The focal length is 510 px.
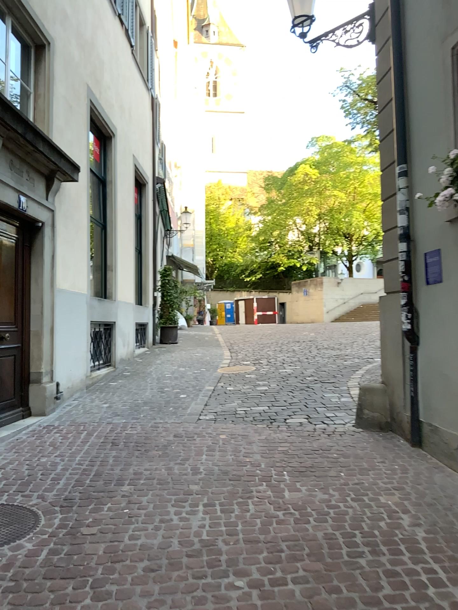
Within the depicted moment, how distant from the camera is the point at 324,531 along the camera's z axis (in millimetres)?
3010

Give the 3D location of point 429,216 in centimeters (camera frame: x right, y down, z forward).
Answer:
(173, -70, 437)

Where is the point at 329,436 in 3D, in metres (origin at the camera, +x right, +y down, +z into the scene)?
(1.00, 1.36, 4.99)

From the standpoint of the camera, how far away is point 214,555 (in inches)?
110

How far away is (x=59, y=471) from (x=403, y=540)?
8.73ft

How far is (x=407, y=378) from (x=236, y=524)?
2386mm

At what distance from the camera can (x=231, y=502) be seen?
3.45m

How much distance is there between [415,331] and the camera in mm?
4676

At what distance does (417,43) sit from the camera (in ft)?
14.1

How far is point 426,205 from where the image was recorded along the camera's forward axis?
4402 millimetres

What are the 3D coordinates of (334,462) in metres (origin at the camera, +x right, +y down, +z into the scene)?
(0.88, 1.36, 4.21)

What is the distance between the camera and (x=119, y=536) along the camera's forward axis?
119 inches

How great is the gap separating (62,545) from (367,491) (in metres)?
2.06

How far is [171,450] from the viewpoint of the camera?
4.61 metres

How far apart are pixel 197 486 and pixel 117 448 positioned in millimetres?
1223

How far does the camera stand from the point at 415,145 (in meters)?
4.48
